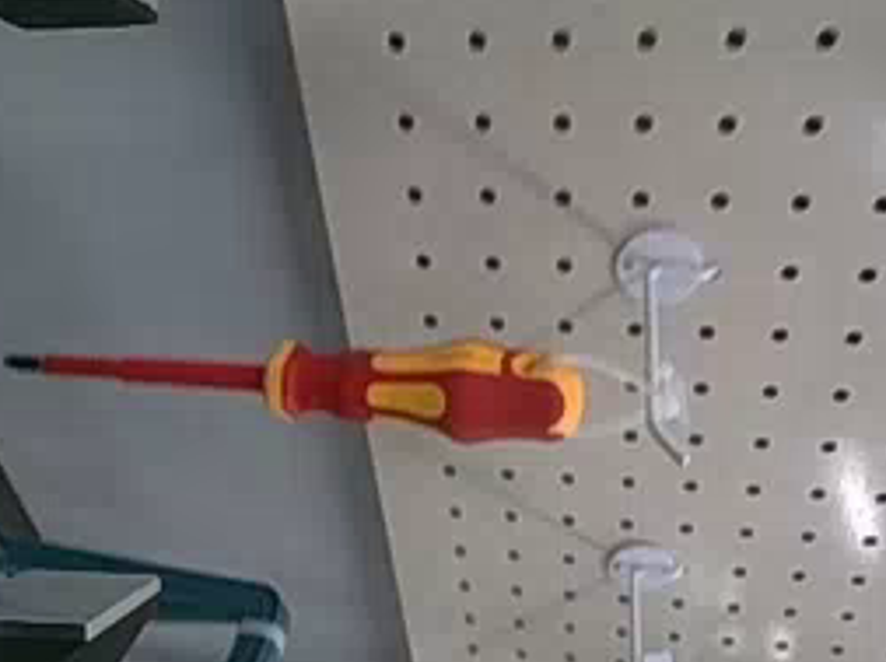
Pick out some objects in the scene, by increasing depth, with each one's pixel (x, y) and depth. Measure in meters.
- red and yellow screwdriver: [467, 390], 0.226 m
- white hook: [660, 267], 0.294 m

